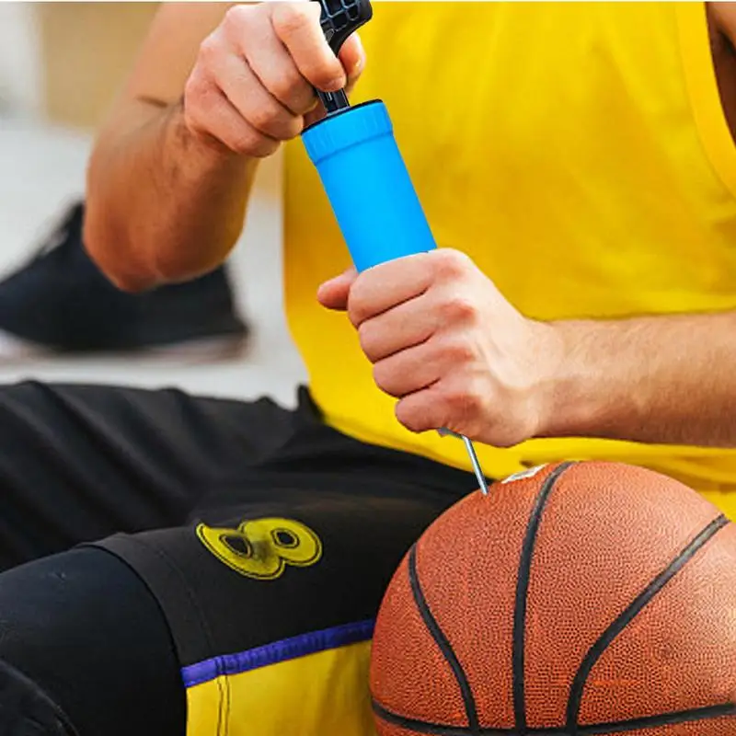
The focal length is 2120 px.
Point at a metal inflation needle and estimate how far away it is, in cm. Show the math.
Position in the image: (472, 458)
Endpoints: (451, 430), (488, 494)
Size in the image = √((488 - 451)² + (494 - 430)²) = 74 px
Real size ≈ 4.0 cm
Distance = focal length × real size / size in the image = 2120 × 4.0 / 74 = 114.6 cm
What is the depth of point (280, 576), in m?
1.18
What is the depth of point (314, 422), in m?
1.47
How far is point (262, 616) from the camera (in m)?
1.15
